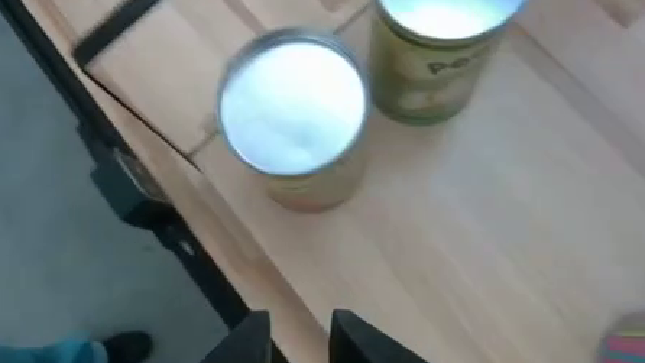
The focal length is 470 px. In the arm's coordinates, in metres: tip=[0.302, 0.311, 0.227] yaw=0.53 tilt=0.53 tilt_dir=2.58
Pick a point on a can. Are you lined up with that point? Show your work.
Can: pixel (295, 96)
Spot straight below the gripper: (356, 313)
Gap right in the image ≈ -0.018 m
Gap up in the image ≈ 0.098 m
Image right, in the arm's axes = (cos(yaw), sin(yaw)) = (cos(0.53), sin(0.53)) = (0.863, 0.506)
Image up, in the arm's axes = (-sin(yaw), cos(yaw)) = (-0.506, 0.863)
Move = gap right * image right + gap up * image up = -0.018 * (0.863, 0.506) + 0.098 * (-0.506, 0.863) = (-0.065, 0.075) m
Target = tip + move = (0.302, 0.311) + (-0.065, 0.075) = (0.237, 0.386) m
Length of the move = sqrt((-0.065)^2 + 0.075^2) = 0.099 m
Lined up (within 0.02 m)? 0.099 >= 0.02, so no
